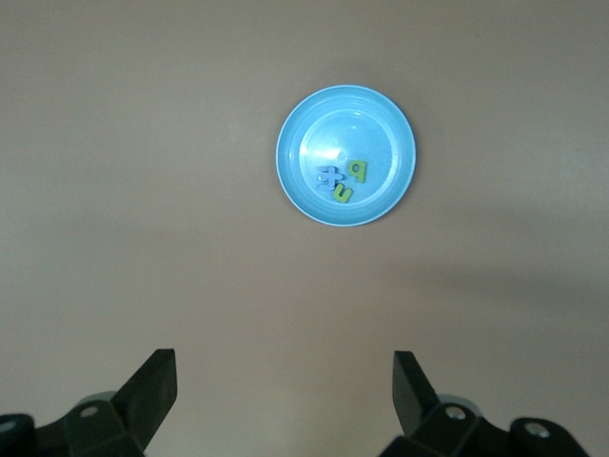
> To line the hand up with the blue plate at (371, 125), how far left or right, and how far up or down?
4.0 inches right, 7.2 inches up
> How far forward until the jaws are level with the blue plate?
15.0 inches
